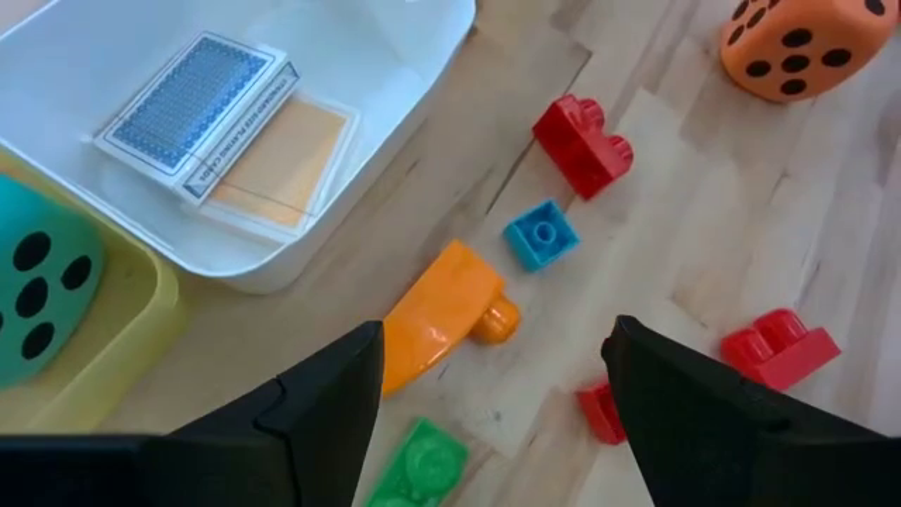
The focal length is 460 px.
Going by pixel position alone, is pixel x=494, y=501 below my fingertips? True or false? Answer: true
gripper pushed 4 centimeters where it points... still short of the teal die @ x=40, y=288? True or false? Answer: true
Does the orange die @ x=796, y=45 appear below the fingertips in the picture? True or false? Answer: false
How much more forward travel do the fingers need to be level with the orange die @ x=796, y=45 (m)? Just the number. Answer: 0.261
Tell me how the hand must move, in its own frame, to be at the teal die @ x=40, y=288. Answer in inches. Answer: left 7.2 / down 0.8 / forward 3.0
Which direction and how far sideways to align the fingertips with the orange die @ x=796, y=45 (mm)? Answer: right 235
